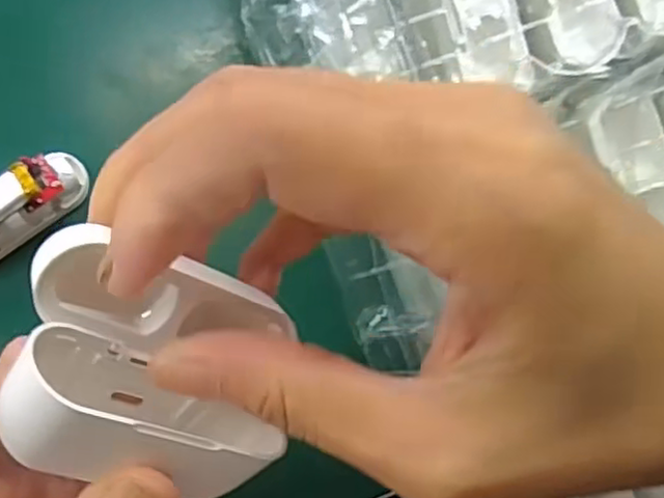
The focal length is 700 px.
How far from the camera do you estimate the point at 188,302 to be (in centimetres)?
15.2

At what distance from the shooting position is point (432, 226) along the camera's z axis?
0.382 ft

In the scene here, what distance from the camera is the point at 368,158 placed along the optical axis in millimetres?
113

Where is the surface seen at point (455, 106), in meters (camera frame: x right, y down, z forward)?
(0.017, -0.021, 0.122)

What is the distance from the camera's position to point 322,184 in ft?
0.372

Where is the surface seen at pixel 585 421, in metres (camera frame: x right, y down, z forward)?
(0.042, 0.031, 0.133)

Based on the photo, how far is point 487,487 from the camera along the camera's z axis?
0.435 ft

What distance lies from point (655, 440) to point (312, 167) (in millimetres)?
81

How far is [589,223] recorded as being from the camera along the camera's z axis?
0.121 m

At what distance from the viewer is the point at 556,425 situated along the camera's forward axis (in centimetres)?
13.2

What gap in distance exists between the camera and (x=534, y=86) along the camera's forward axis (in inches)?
10.47

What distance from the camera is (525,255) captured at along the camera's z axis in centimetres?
11.9

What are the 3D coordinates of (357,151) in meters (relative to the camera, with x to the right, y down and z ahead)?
(0.002, -0.014, 0.113)
